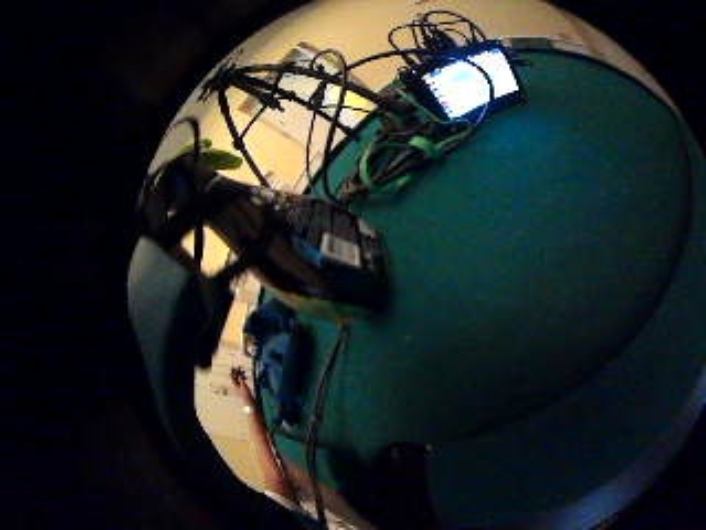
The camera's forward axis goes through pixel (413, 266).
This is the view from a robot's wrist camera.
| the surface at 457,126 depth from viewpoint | 19 cm |
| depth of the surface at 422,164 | 19 cm |
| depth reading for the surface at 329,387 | 16 cm |
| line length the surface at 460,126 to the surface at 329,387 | 36 cm |
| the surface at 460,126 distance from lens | 19 cm |
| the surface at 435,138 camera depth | 21 cm |
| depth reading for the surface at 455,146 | 18 cm |
